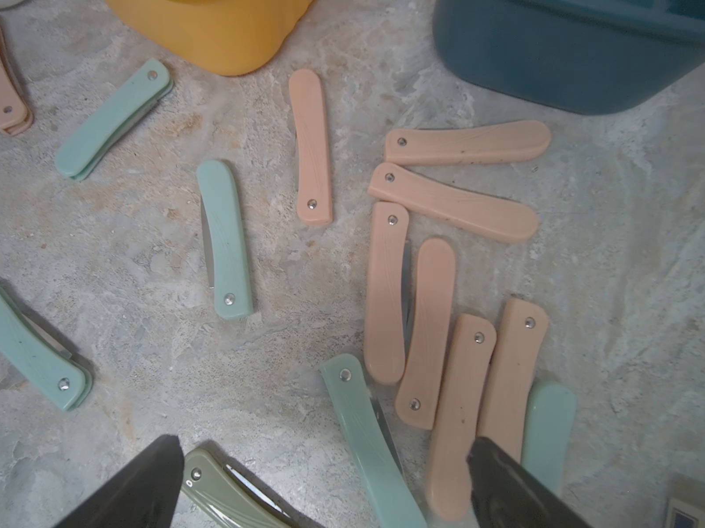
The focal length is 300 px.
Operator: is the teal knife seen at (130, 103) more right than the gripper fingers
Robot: No.
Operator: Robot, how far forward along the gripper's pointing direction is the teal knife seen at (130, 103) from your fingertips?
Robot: ~174 mm.
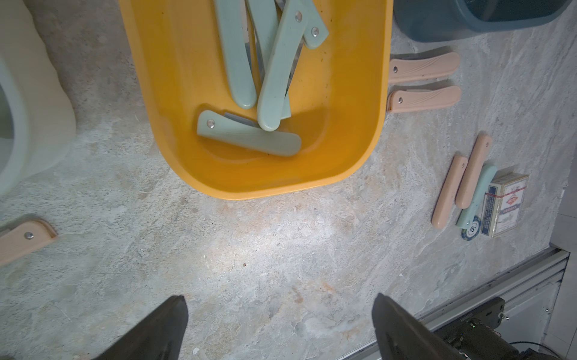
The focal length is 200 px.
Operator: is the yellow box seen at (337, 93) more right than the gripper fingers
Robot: Yes.
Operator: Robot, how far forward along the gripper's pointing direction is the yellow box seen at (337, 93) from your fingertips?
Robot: ~152 mm.
